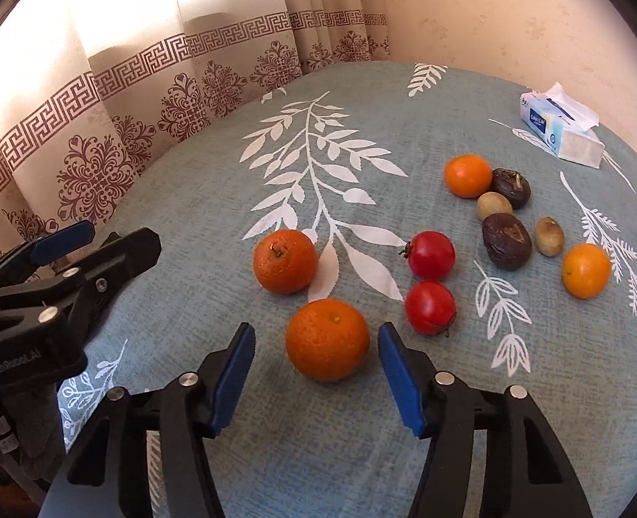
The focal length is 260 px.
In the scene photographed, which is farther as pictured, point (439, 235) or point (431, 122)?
point (431, 122)

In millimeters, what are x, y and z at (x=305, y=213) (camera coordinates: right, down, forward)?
(-10, -36, 202)

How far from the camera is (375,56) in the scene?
2.638ft

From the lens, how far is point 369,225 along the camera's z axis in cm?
18.5

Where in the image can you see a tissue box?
(563, 129)

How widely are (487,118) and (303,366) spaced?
1.214 ft

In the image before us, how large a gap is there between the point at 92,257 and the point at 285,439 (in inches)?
4.62

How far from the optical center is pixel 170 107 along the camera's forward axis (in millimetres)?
320

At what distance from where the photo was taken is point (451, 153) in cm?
22.5

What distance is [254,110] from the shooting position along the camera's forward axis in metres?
0.36

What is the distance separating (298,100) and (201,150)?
177 millimetres

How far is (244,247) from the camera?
0.625 feet

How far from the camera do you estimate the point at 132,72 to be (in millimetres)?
255

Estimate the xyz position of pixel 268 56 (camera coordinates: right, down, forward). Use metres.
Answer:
(-0.105, -0.440, 0.439)

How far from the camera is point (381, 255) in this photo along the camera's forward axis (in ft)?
0.54

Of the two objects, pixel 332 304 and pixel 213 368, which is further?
pixel 332 304

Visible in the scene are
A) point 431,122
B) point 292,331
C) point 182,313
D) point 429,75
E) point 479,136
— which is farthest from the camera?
point 429,75

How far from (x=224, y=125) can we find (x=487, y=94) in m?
0.43
